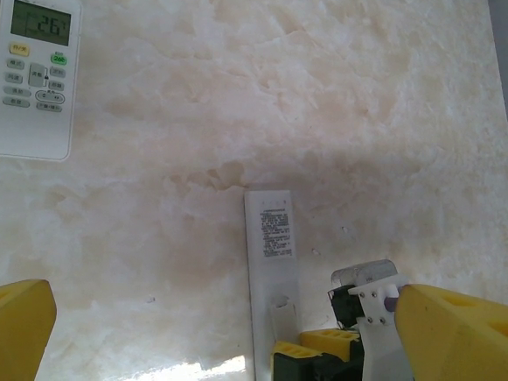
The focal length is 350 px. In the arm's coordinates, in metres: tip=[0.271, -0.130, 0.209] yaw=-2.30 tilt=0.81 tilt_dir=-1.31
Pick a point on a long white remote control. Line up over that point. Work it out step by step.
Long white remote control: at (29, 122)
Spot straight below the gripper: (96, 261)
Offset right in the picture ≈ -0.055 m
Offset up in the picture ≈ 0.097 m
Picture right, in the arm's axes = (cos(yaw), sin(yaw)) = (cos(-2.30), sin(-2.30)) = (-0.666, -0.746)
Picture up, in the arm's axes = (-sin(yaw), cos(yaw)) = (0.746, -0.666)
Move = offset right × picture right + offset up × picture up = -0.055 × (-0.666, -0.746) + 0.097 × (0.746, -0.666) = (0.109, -0.024) m
Target = tip + move = (0.271, -0.130) + (0.109, -0.024) = (0.380, -0.154) m
Distance to move = √(0.109² + (-0.024)²) = 0.112 m
Already lined up (within 0.02 m)? 0.112 ≥ 0.02, so no
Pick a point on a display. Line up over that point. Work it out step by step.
Display: at (37, 22)
Spot straight below the gripper: (96, 261)
Offset right in the picture ≈ -0.058 m
Offset up in the picture ≈ 0.173 m
Picture right, in the arm's axes = (cos(yaw), sin(yaw)) = (cos(-2.30), sin(-2.30)) = (-0.666, -0.746)
Picture up, in the arm's axes = (-sin(yaw), cos(yaw)) = (0.746, -0.666)
Move = offset right × picture right + offset up × picture up = -0.058 × (-0.666, -0.746) + 0.173 × (0.746, -0.666) = (0.168, -0.072) m
Target = tip + move = (0.271, -0.130) + (0.168, -0.072) = (0.439, -0.202) m
Distance to move = √(0.168² + (-0.072)²) = 0.183 m
Already lined up (within 0.02 m)? 0.183 ≥ 0.02, so no
